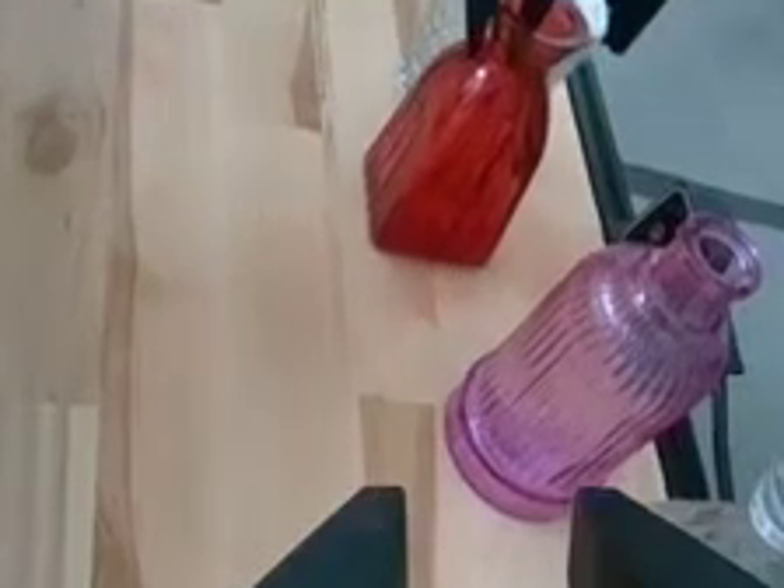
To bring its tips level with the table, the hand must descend 242 mm.
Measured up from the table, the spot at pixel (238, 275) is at 0 mm.
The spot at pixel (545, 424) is 51 mm above the table.
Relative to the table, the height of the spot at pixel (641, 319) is 106 mm.
